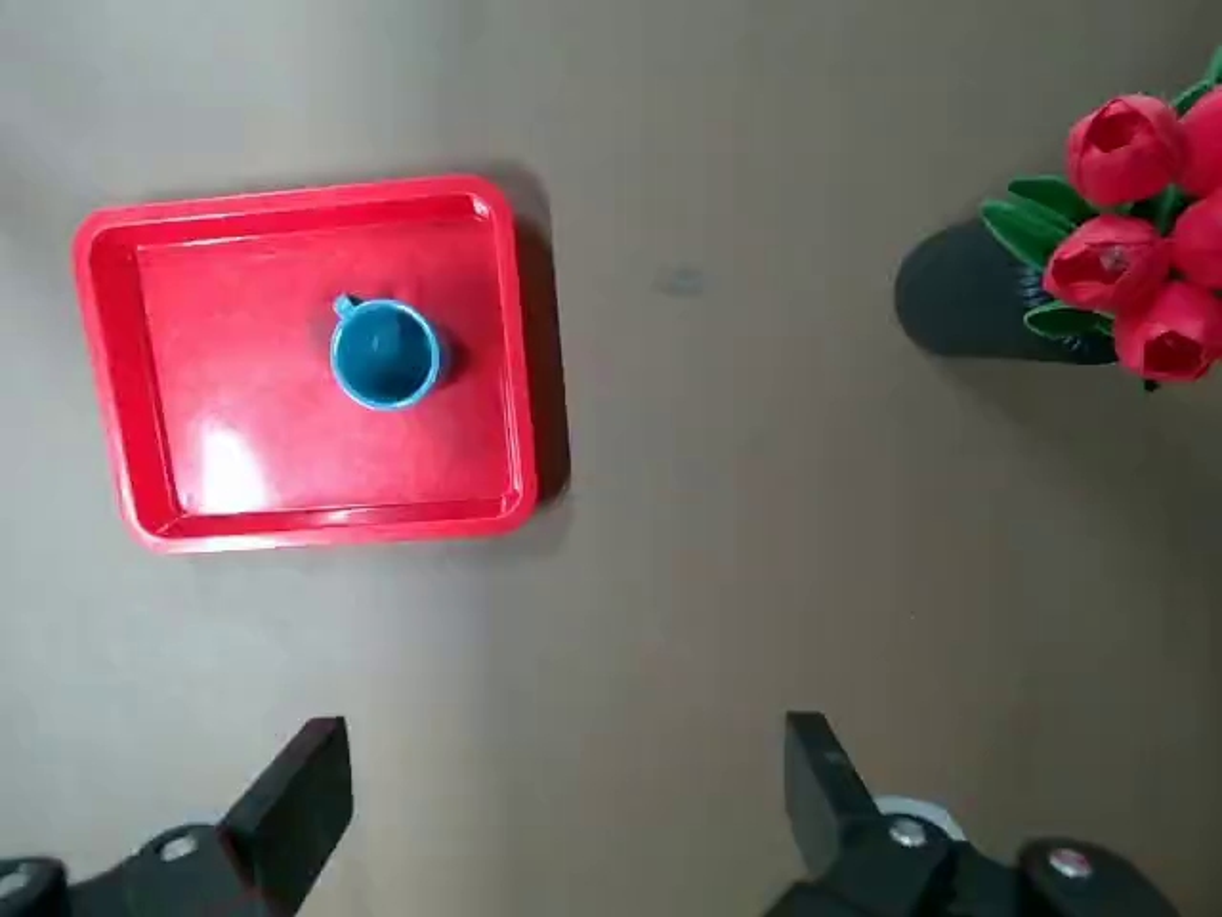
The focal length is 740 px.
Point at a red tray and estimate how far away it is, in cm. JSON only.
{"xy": [251, 430], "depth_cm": 59.2}
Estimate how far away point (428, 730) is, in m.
0.63
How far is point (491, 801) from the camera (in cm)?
63.6
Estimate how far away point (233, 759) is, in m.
0.64
